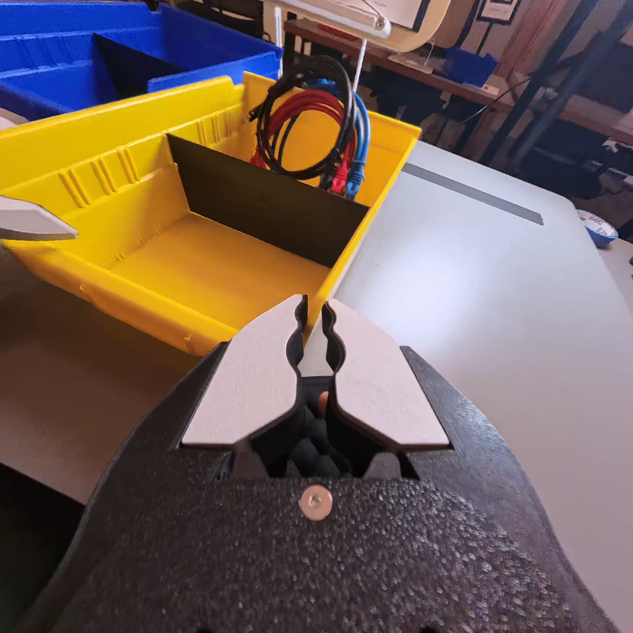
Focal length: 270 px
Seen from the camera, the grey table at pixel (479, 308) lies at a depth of 30.4 cm.
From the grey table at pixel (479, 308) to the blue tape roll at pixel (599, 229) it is 53.2 cm.
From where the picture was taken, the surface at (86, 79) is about 35.3 cm away.
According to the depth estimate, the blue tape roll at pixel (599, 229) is 57.3 cm from the camera.
